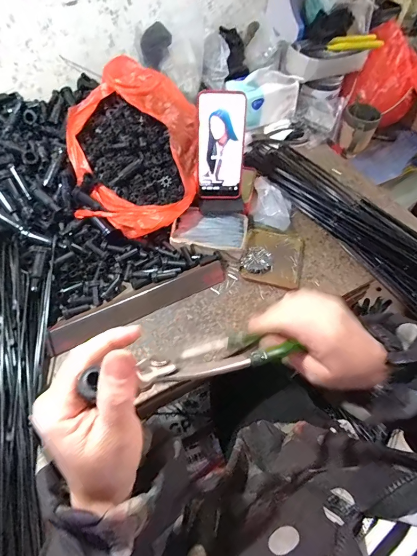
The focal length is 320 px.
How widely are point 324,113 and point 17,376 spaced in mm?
822

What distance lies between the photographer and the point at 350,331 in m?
0.28

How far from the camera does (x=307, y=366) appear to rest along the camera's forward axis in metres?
0.28

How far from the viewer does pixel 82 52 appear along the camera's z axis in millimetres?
671

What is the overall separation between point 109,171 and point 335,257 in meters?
0.43

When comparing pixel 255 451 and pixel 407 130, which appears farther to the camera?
pixel 407 130

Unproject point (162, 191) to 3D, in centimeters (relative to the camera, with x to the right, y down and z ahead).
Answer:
(-8.0, -15.0, 55.9)

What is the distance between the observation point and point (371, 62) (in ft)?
2.52

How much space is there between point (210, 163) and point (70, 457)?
473mm

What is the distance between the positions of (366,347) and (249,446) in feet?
0.90

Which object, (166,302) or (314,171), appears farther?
(314,171)

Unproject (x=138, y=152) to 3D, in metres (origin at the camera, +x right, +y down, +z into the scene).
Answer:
(-0.122, -0.219, 0.562)

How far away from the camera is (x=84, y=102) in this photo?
0.54 m

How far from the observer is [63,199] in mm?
524

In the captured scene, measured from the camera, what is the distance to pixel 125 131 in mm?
555

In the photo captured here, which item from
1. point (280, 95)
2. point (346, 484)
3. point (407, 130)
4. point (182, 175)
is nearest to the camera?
point (346, 484)

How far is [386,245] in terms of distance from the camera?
1.804ft

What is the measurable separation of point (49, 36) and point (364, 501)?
0.85 metres

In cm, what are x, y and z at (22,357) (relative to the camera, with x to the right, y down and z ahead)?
(-24.7, 10.6, 42.6)

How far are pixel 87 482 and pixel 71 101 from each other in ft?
2.40

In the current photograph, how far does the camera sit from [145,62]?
644mm

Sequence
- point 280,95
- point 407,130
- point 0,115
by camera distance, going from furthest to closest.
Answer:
point 407,130, point 280,95, point 0,115

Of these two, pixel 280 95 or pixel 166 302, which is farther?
pixel 280 95
